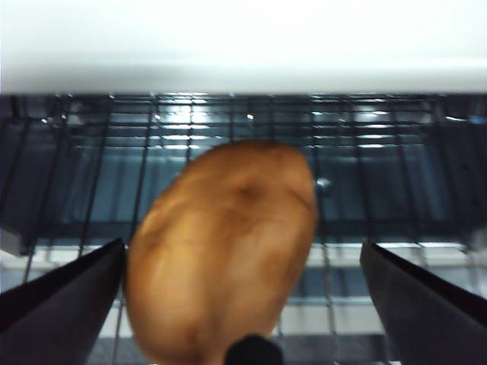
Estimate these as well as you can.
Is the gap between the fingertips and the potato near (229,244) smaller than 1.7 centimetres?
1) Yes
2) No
2) No
